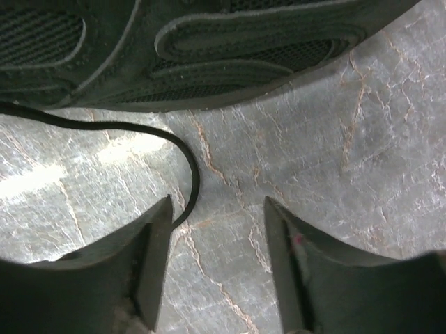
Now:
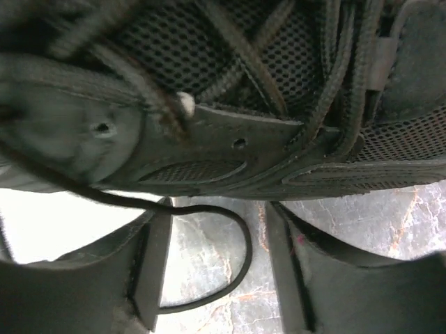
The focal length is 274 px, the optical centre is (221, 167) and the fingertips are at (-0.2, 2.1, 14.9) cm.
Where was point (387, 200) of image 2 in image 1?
[332, 94]
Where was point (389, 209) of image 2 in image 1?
[336, 105]
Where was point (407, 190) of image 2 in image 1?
[352, 78]
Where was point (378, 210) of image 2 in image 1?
[325, 107]
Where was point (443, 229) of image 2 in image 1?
[397, 118]
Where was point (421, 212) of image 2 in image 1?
[371, 102]
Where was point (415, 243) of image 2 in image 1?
[369, 138]
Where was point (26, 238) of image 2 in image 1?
out of view
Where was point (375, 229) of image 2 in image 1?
[325, 129]
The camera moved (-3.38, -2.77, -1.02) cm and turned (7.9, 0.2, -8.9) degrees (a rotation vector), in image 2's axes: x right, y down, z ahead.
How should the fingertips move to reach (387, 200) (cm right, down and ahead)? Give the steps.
In image 1: (332, 94)
Lens distortion: small
With the camera's turn undone = (332, 94) rotated by (-7.9, -0.2, 8.9) degrees = (335, 151)
Disparity in x = 335 - 387 = -52 px
Pixels from centre = 335 - 221 = 114 px
Depth = (focal length * move right - pixels from centre * move ahead) / disparity = (274 * (-3.38) - 114 * (-1.02)) / (-52) = (-926.12 - (-116.28)) / (-52) = -809.84 / (-52) = 15.6 cm
Right of the camera = (x - centre x) * depth / focal length = (387 - 221) * 15.6 / 274 = 9.5 cm
Down from the camera = (y - centre y) * depth / focal length = (200 - 167) * 15.6 / 274 = 1.9 cm
Offset = (right, down, depth) - fingertips = (9.5, 1.9, 15.6) - (-0.2, 2.1, 14.9) = (9.7, -0.2, 0.7) cm
Between the fingers? no
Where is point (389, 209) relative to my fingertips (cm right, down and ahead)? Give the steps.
In image 1: (336, 105)
Lens distortion: small
With the camera's turn undone = (336, 105) rotated by (-7.9, -0.2, 8.9) degrees = (338, 162)
Disparity in x = 338 - 389 = -51 px
Pixels from centre = 338 - 221 = 117 px
Depth = (focal length * move right - pixels from centre * move ahead) / disparity = (274 * (-3.38) - 117 * (-1.02)) / (-51) = (-926.12 - (-119.34)) / (-51) = -806.78 / (-51) = 15.8 cm
Right of the camera = (x - centre x) * depth / focal length = (389 - 221) * 15.8 / 274 = 9.7 cm
Down from the camera = (y - centre y) * depth / focal length = (209 - 167) * 15.8 / 274 = 2.4 cm
Offset = (right, down, depth) - fingertips = (9.7, 2.4, 15.8) - (-0.2, 2.1, 14.9) = (9.9, 0.3, 0.9) cm
Between the fingers? no
